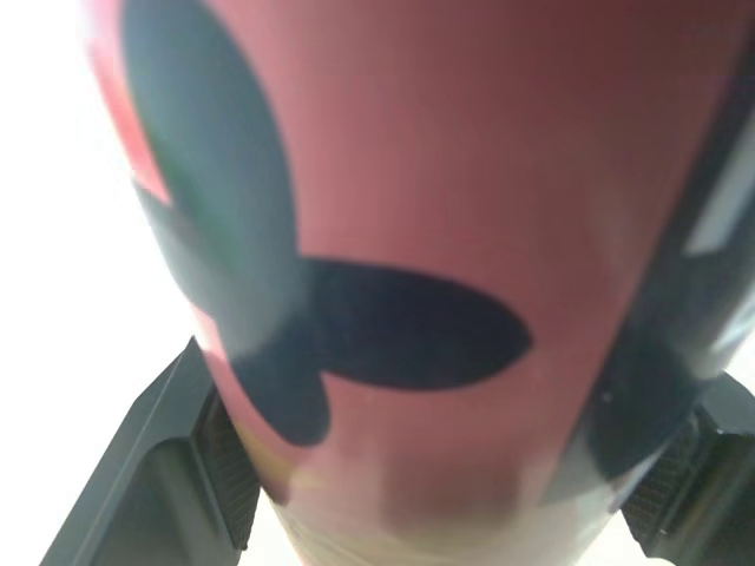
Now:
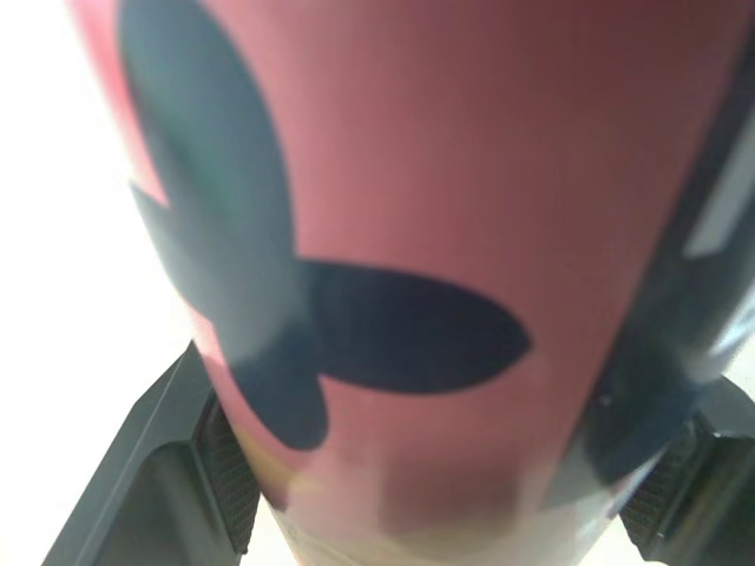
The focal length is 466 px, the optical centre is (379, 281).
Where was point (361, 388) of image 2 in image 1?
moved
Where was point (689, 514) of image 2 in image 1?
on the gripper
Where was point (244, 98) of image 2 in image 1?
moved
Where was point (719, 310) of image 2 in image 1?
on the gripper
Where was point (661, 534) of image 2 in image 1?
on the gripper
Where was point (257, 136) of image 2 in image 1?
moved
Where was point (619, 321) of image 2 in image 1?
on the gripper
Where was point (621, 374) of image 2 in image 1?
on the gripper
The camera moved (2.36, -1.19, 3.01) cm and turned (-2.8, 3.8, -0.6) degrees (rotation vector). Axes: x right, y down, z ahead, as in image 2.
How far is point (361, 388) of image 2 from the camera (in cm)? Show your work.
Match in image 1: it moved, so can't triangulate
Estimated depth ≈ 7.2 cm
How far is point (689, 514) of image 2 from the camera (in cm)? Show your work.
Match in image 1: it moves with the camera, so can't triangulate
Estimated depth ≈ 6.5 cm
